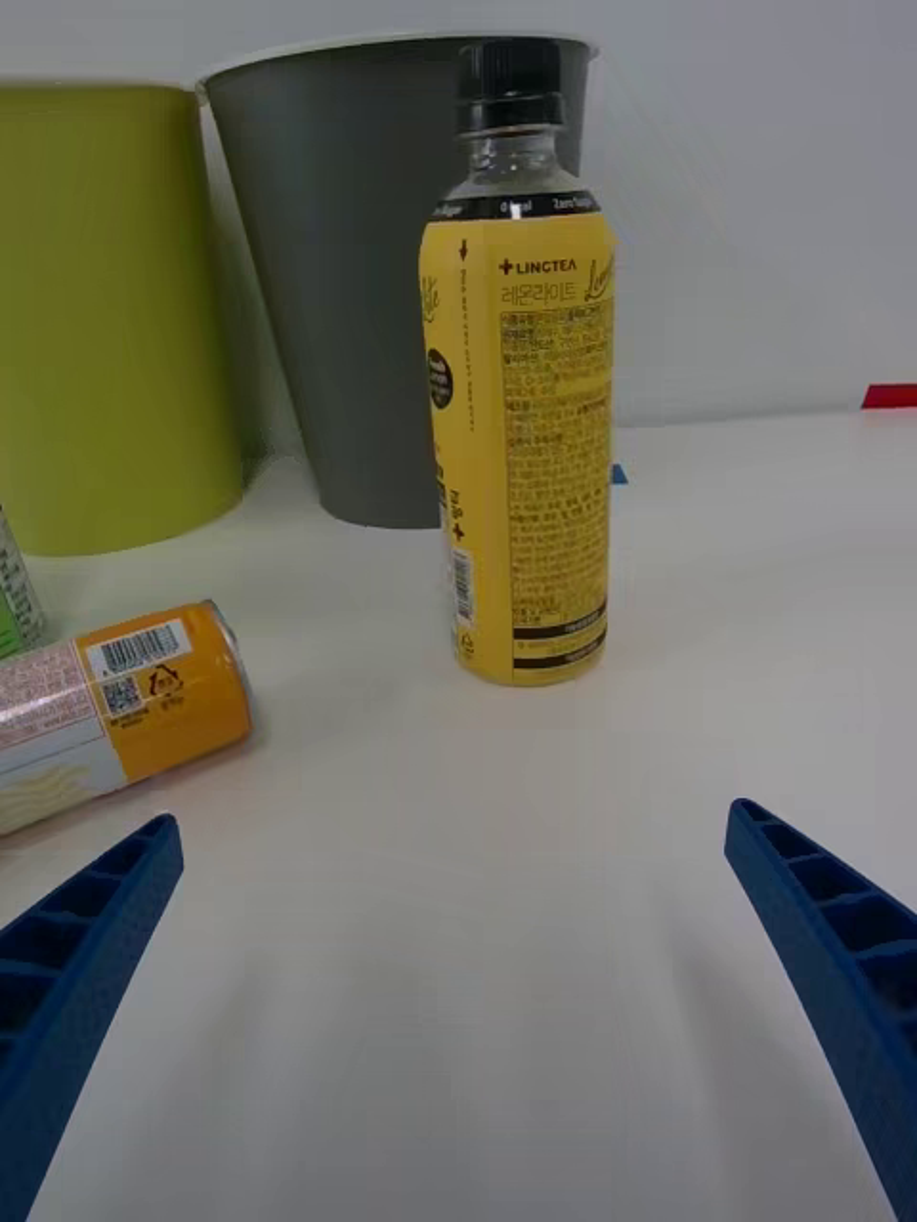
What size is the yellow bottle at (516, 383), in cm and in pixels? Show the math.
Physical size ~ 20.2 cm
Edges: (516, 39), (516, 684)
Size in the image = 684 - 39 = 645 px
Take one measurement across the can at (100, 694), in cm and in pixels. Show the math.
Physical size ~ 5.1 cm
Edges: (80, 638), (133, 783)
Size in the image = sqrt((133 - 80)**2 + (783 - 638)**2) = 154 px
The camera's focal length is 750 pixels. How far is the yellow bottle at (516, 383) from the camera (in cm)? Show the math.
Distance from the camera = focal length * physical size / size in the image = 750 * 20.2 / 645 = 23.5 cm
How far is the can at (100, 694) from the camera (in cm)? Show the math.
Distance from the camera = focal length * physical size / size in the image = 750 * 5.1 / 154 = 24.8 cm
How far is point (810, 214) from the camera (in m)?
0.508
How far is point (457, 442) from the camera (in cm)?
24.7
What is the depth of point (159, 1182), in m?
0.151
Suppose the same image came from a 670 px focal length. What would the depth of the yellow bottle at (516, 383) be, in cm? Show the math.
Distance from the camera = focal length * physical size / size in the image = 670 * 20.2 / 645 = 21.0 cm
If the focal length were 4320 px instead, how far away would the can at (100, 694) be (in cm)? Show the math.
Distance from the camera = focal length * physical size / size in the image = 4320 * 5.1 / 154 = 143.1 cm
